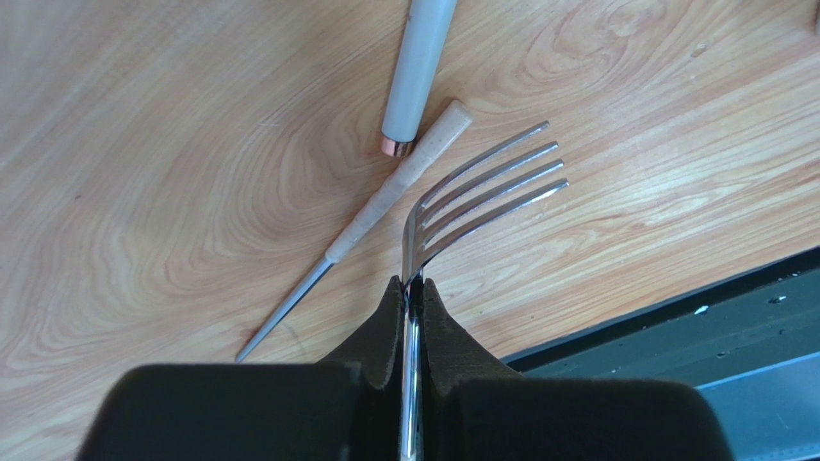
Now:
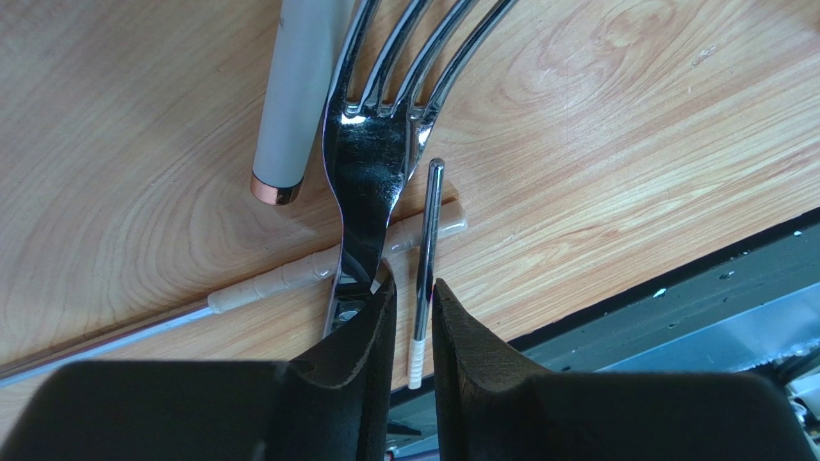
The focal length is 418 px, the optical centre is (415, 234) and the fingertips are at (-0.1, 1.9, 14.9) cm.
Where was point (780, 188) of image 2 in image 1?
[816, 198]
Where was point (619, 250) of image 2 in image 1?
[650, 248]
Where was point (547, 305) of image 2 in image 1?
[580, 304]
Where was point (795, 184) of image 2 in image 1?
out of view
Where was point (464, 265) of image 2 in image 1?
[497, 240]
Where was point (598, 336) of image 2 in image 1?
[638, 356]
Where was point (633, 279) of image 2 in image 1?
[670, 288]
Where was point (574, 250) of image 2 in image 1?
[602, 240]
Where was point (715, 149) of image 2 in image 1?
[733, 144]
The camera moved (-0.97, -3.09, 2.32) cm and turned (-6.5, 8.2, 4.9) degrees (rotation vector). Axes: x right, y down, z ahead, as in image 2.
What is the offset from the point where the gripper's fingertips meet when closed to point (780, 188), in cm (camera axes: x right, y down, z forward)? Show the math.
In image 1: (816, 198)
Lens distortion: small
Corrected for the turn = (816, 198) rotated by (6.5, -8.2, -4.9) degrees = (715, 128)
Shift in x = 715 - 780 = -65 px
Pixels from centre = 715 - 415 = 300 px
Depth = (focal length * move right - pixels from centre * move ahead) / shift = (418 * (-0.97) - 300 * 2.32) / (-65) = (-405.46 - 696) / (-65) = -1101.46 / (-65) = 16.9 cm
Right of the camera: about 15.0 cm
Down from the camera: about -1.9 cm
Offset = (right, down, depth) - fingertips = (15.0, -1.9, 16.9) - (-0.1, 1.9, 14.9) = (15.1, -3.8, 2.0) cm
Between the fingers? no
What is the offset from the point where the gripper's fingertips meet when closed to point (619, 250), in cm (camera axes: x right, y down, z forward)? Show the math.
In image 1: (650, 248)
Lens distortion: small
Corrected for the turn = (650, 248) rotated by (6.5, -8.2, -4.9) degrees = (576, 185)
Shift in y = 185 - 250 = -65 px
Pixels from centre = 185 - 234 = -49 px
Depth = (focal length * move down - pixels from centre * move ahead) / shift = (418 * (-3.09) - (-49) * 2.32) / (-65) = (-1291.62 - (-113.68)) / (-65) = -1177.94 / (-65) = 18.1 cm
Right of the camera = (x - centre x) * depth / focal length = (619 - 415) * 18.1 / 418 = 8.8 cm
Down from the camera = (y - centre y) * depth / focal length = (250 - 234) * 18.1 / 418 = 0.7 cm
Offset = (right, down, depth) - fingertips = (8.8, 0.7, 18.1) - (-0.1, 1.9, 14.9) = (8.9, -1.2, 3.2) cm
Between the fingers? no
